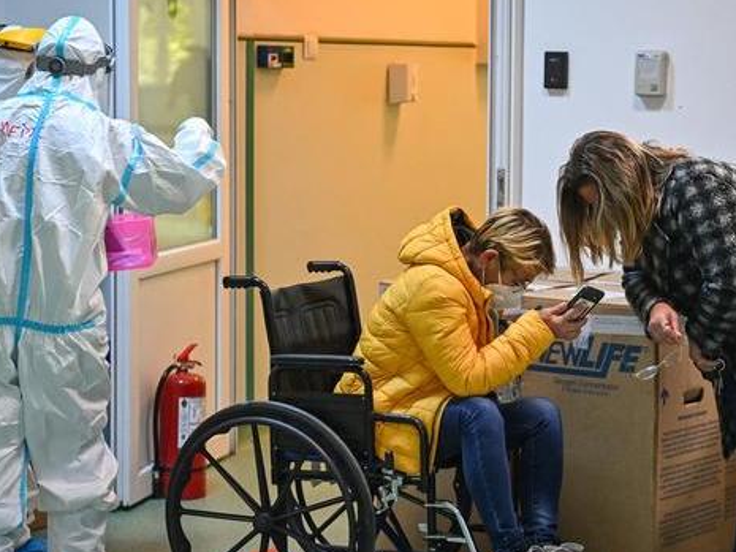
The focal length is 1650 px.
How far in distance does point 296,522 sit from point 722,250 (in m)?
1.19

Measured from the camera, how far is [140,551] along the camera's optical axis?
4.81 m

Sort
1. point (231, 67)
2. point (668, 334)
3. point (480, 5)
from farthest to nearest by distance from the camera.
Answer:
point (480, 5) → point (231, 67) → point (668, 334)

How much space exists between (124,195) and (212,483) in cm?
172

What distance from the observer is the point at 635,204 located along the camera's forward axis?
3.73m

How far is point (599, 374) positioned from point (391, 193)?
2711 millimetres

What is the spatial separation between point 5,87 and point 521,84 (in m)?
1.59

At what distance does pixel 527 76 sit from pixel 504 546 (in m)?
1.71

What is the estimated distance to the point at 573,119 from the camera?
4.89 meters

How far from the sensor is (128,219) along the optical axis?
14.1ft

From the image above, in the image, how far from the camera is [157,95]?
5421 millimetres

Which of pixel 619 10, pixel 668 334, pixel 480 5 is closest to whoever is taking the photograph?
pixel 668 334

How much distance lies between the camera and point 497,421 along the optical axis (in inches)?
150

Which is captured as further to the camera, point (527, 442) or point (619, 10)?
point (619, 10)

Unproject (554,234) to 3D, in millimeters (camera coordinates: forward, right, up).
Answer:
(4895, 557, 123)

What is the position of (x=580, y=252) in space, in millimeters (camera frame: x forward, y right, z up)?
(3866, 500, 56)

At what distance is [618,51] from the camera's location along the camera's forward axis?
189 inches

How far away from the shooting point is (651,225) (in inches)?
150

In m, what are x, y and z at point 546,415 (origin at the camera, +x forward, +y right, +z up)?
(3.94, 0.43, -0.33)

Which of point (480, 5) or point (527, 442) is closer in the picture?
point (527, 442)

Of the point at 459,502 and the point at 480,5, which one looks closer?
the point at 459,502

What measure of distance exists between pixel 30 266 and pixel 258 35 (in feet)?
7.39

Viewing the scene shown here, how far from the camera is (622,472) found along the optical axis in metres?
4.12
